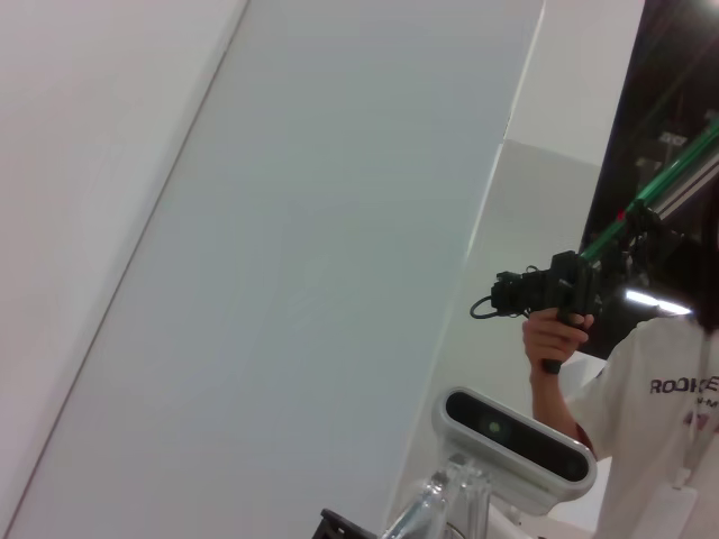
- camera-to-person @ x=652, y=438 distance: 92.4cm
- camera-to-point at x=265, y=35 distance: 93.4cm
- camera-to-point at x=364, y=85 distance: 91.3cm
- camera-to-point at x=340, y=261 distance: 84.3cm
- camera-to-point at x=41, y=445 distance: 78.2cm
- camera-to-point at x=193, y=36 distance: 82.6cm
